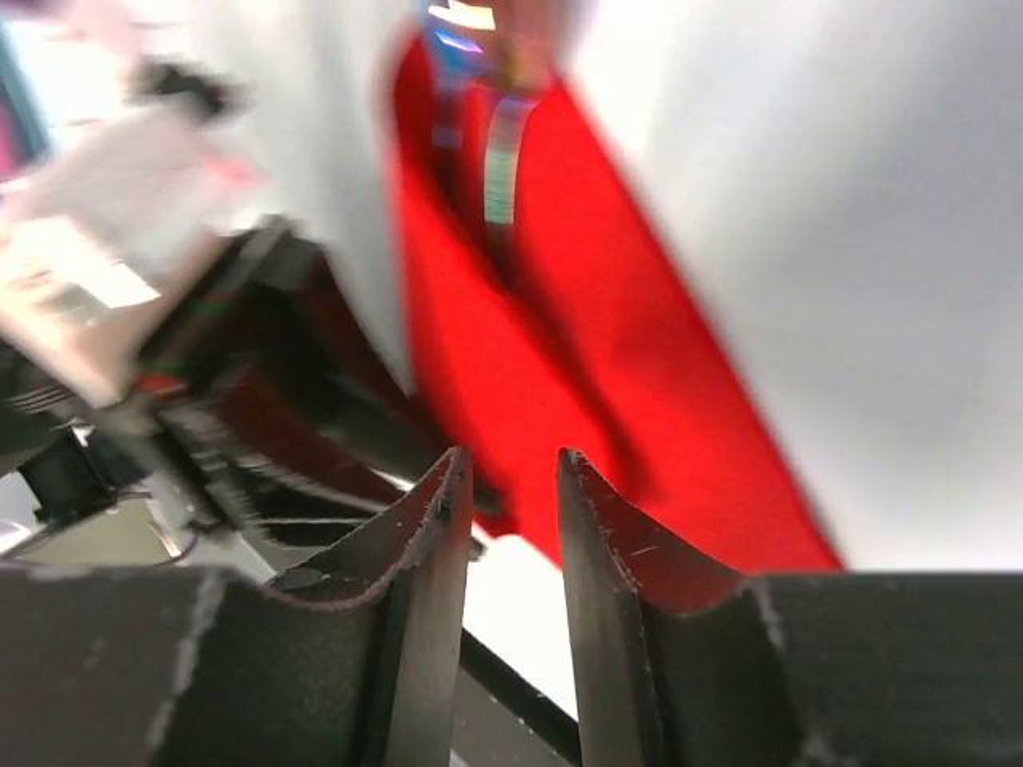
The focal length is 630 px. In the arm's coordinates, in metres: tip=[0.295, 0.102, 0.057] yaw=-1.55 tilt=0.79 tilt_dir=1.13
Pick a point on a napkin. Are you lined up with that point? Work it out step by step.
Napkin: at (640, 400)
Where the gripper would land if lowered vertically: (626, 379)
Error right in the picture ~ 0.006 m
Error up in the picture ~ -0.005 m
Picture right, in the arm's axes = (cos(yaw), sin(yaw)) = (cos(-1.55), sin(-1.55)) = (0.021, -1.000)
Picture up, in the arm's axes = (-sin(yaw), cos(yaw)) = (1.000, 0.021)
Move = error right * picture right + error up * picture up = 0.006 * (0.021, -1.000) + (-0.005) * (1.000, 0.021) = (-0.005, -0.006) m
New position = tip + move = (0.295, 0.102) + (-0.005, -0.006) = (0.290, 0.096) m
Distance to move = sqrt((-0.005)**2 + (-0.006)**2) = 0.008 m
Lined up (within 0.02 m)? 0.008 < 0.02, so yes
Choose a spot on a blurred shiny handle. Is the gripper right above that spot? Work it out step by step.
Blurred shiny handle: at (504, 168)
Where the gripper would land if lowered vertically: (626, 379)
Error right in the picture ~ -0.042 m
Error up in the picture ~ 0.053 m
Picture right, in the arm's axes = (cos(yaw), sin(yaw)) = (cos(-1.55), sin(-1.55)) = (0.021, -1.000)
Picture up, in the arm's axes = (-sin(yaw), cos(yaw)) = (1.000, 0.021)
Move = error right * picture right + error up * picture up = -0.042 * (0.021, -1.000) + 0.053 * (1.000, 0.021) = (0.052, 0.043) m
New position = tip + move = (0.295, 0.102) + (0.052, 0.043) = (0.347, 0.145) m
Distance to move = sqrt(0.052**2 + 0.043**2) = 0.067 m
Lined up (within 0.02 m)? 0.067 >= 0.02, so no
